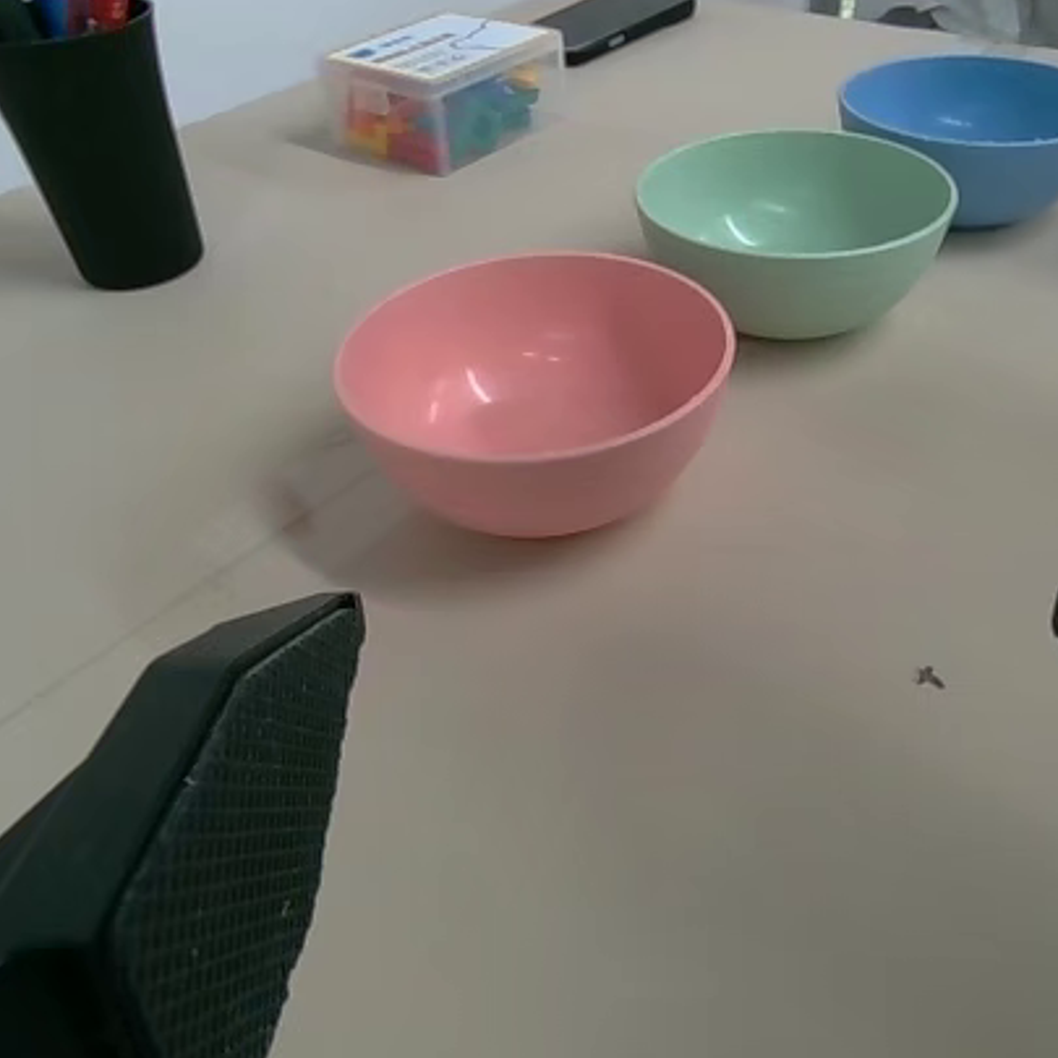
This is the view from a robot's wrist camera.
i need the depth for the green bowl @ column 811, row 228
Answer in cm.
About 49.2 centimetres.
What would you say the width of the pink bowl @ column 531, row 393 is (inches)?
Around 4.8 inches, I'd say.
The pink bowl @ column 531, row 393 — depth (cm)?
Depth: 40.5 centimetres.
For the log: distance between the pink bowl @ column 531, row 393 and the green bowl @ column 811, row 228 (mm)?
Looks like 177 millimetres.
